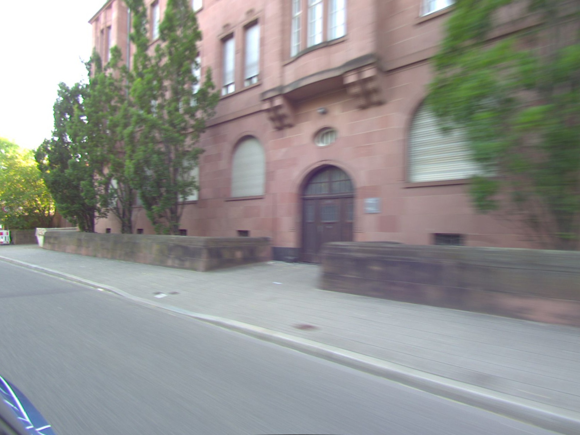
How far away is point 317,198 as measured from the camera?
40.1 ft

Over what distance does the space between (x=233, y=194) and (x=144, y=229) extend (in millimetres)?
7519

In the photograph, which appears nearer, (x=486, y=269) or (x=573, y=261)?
(x=573, y=261)

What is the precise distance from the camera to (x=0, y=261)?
18151mm

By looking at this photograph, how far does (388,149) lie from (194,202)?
9.79 meters

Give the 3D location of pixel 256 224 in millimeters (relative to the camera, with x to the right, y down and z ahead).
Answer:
(-1281, 268, 13821)

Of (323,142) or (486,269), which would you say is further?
(323,142)

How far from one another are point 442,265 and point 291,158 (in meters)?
7.63

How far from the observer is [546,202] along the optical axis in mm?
6580

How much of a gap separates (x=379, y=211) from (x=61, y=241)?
18.4 metres

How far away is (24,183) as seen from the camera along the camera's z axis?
1101 inches

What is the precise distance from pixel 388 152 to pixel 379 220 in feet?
6.23

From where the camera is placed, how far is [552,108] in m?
4.55

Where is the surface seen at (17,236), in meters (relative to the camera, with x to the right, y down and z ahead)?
(-20.85, 1.44, 28.35)

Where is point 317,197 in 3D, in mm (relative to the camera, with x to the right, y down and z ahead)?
(933, -666, 12236)

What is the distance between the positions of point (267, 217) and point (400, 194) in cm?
526

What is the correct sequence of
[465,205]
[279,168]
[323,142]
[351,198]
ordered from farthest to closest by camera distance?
[279,168]
[323,142]
[351,198]
[465,205]

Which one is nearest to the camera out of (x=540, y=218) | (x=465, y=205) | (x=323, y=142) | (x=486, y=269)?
(x=486, y=269)

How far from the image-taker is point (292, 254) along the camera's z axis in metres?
12.4

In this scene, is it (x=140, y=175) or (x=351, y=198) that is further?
(x=140, y=175)

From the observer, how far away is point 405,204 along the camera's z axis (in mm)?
9703

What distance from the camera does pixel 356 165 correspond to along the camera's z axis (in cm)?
1087

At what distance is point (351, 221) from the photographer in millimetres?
11250
